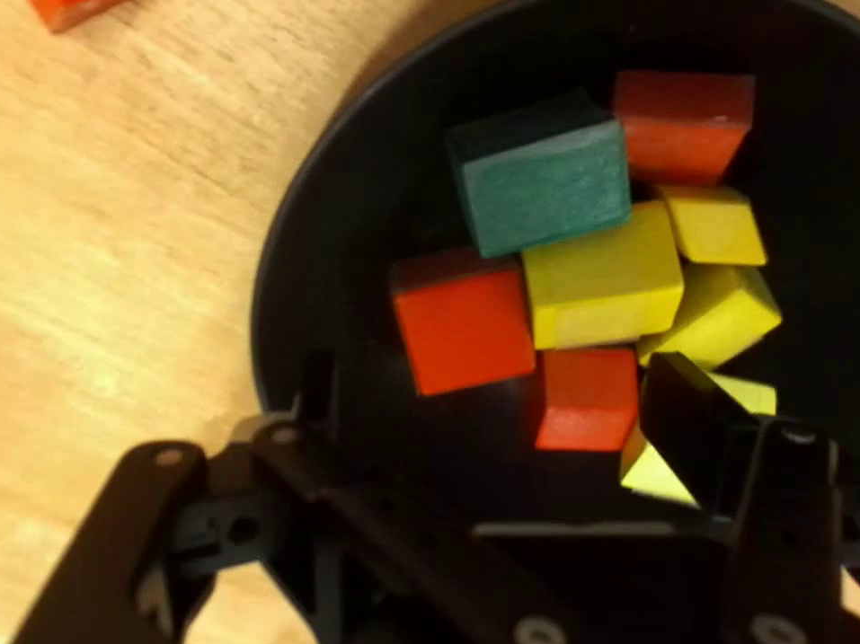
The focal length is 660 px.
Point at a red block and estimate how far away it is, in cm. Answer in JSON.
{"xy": [466, 327], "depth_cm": 19.5}
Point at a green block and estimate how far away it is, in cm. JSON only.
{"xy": [549, 188], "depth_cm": 16.2}
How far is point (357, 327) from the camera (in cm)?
20.7
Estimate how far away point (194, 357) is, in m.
0.237
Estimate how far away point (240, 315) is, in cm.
22.9
